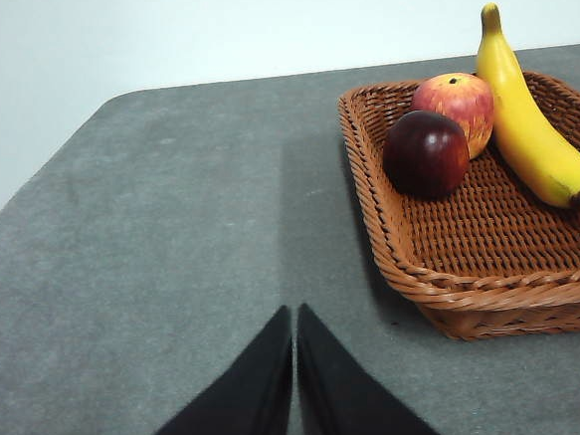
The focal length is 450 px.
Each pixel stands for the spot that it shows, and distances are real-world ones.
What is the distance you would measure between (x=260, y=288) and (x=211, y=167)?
196 mm

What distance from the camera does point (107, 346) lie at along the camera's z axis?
0.913ft

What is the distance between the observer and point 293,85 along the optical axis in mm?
665

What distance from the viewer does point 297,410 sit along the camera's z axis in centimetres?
23.2

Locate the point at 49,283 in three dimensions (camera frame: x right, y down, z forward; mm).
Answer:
(-176, 48, 334)

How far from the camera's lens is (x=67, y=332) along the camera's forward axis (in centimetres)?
29.2

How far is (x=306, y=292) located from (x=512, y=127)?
0.710ft

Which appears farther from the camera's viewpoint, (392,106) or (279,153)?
(279,153)

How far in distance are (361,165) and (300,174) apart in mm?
131

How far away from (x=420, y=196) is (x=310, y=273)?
0.11 metres

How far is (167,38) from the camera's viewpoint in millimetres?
666

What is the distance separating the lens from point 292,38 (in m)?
0.67

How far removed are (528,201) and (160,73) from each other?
0.56 m

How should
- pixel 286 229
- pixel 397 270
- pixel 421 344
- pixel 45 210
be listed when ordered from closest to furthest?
1. pixel 397 270
2. pixel 421 344
3. pixel 286 229
4. pixel 45 210

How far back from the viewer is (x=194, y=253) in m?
0.35

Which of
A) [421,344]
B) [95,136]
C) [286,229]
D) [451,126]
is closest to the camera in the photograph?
[421,344]

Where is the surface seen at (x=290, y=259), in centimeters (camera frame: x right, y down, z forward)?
(0.0, 3.1, 33.0)

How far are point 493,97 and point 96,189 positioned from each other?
1.234 feet

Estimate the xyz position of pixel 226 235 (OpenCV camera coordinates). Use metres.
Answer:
(-0.051, 0.014, 0.362)

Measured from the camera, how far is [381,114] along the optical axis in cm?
43.7

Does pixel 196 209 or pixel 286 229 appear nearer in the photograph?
pixel 286 229

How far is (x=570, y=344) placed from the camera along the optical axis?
24.4cm

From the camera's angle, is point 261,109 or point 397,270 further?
point 261,109
